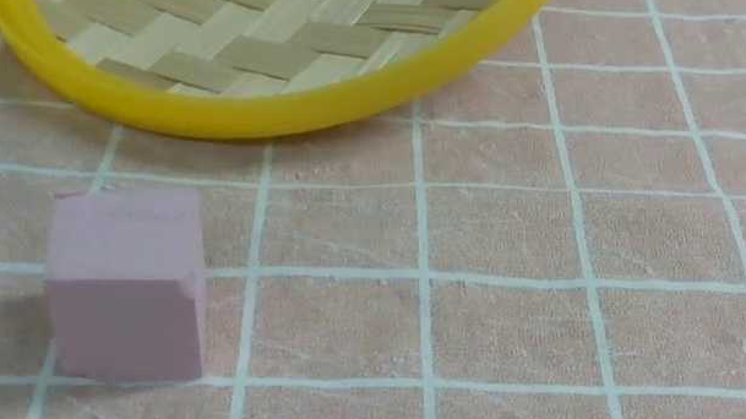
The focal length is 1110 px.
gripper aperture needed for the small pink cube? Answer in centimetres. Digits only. 3.6
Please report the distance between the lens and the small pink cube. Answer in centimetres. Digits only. 26.1
